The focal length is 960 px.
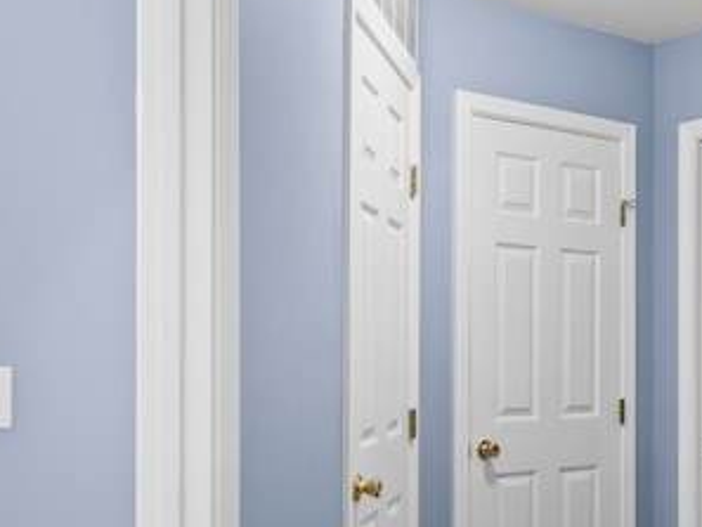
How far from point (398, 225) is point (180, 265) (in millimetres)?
1412

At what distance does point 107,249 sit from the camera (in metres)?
1.78

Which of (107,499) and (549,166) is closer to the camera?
(107,499)

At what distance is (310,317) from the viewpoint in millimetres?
2088

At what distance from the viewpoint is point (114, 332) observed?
5.77 feet

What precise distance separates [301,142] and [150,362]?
0.66 meters

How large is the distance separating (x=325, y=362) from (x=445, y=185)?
4.28 ft

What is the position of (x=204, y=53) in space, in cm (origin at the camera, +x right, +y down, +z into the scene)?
(-23, -34, 164)

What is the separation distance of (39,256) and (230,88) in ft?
1.51

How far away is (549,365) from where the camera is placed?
349 cm

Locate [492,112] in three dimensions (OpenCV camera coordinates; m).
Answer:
(0.50, -0.53, 3.42)

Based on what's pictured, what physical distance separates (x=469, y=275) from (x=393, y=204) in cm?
56

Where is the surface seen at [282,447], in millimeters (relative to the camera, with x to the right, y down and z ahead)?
(-133, 365, 1908)

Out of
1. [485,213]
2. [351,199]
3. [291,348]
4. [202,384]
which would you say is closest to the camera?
[202,384]

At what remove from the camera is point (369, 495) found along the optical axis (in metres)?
2.46

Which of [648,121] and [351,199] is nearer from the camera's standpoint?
[351,199]

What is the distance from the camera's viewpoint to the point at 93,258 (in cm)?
178

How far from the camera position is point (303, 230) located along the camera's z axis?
206 centimetres

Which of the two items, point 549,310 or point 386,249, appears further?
point 549,310

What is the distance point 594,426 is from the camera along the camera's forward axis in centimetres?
356

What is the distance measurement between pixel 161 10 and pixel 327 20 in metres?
0.68

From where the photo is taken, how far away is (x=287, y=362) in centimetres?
194

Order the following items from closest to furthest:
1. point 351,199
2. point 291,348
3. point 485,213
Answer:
point 291,348, point 351,199, point 485,213
